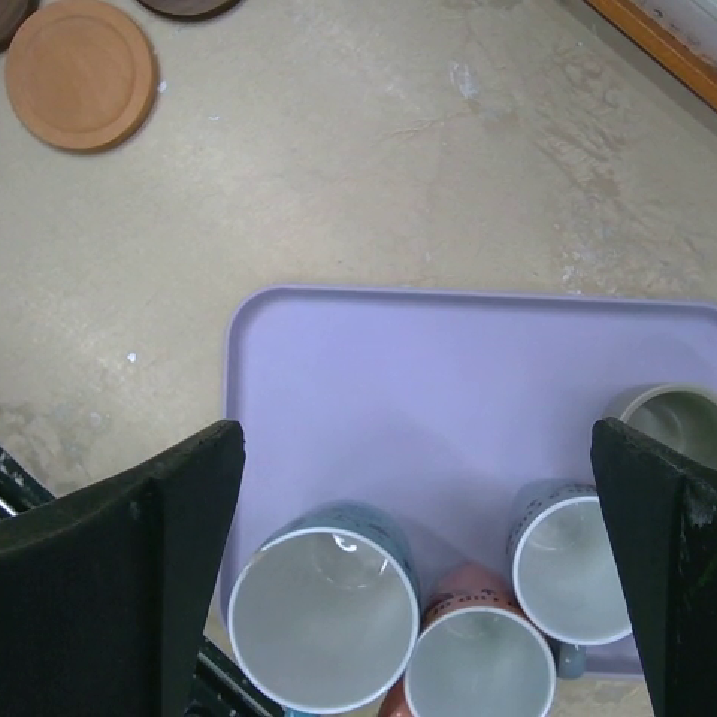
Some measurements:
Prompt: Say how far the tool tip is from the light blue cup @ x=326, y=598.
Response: 21.4 centimeters.

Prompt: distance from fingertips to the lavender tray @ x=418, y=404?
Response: 20.1 centimeters.

